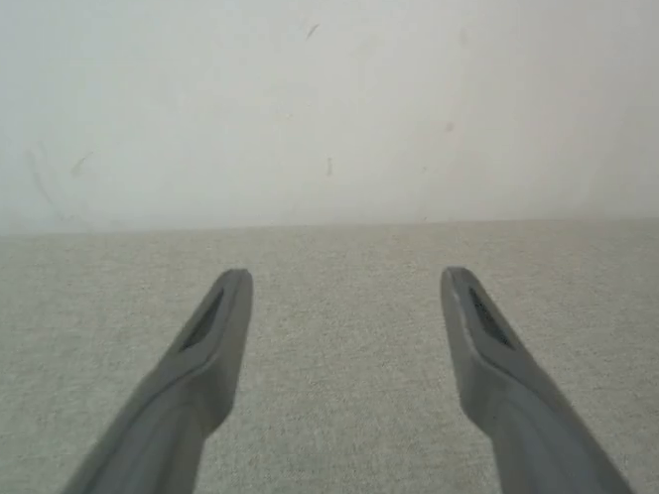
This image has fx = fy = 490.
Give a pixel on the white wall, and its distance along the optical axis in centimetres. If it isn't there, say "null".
(327, 46), 41.5 cm
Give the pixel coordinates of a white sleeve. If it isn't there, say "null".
null
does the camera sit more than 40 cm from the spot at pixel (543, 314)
no
